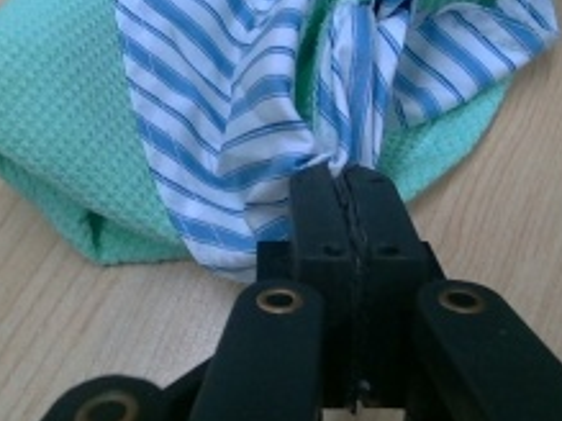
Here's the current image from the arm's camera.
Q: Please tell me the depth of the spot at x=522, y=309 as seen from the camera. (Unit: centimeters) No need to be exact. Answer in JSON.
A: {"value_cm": 13}
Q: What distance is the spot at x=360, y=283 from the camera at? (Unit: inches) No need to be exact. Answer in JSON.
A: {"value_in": 3}
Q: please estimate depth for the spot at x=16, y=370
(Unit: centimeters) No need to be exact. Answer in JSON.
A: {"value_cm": 14}
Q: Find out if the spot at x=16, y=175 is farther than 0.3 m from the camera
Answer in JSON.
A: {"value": false}
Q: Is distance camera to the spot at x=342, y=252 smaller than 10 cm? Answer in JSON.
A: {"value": true}
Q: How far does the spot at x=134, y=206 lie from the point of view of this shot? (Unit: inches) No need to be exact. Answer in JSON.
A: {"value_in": 5}
